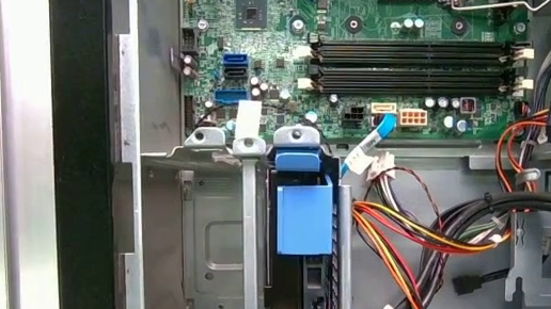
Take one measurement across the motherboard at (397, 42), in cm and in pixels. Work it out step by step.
Physical span ≈ 23.6 cm
Edges: (182, 42), (524, 42)
Span in the image = 524 − 182 = 342 px
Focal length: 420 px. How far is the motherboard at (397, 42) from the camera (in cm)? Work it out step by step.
Depth = focal length × physical span ÷ span in the image = 420 × 23.6 ÷ 342 = 29.0 cm
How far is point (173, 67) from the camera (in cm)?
27.9
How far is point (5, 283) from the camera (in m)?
0.312
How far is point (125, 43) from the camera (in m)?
0.144
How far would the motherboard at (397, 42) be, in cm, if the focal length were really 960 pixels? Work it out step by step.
Depth = focal length × physical span ÷ span in the image = 960 × 23.6 ÷ 342 = 66.2 cm
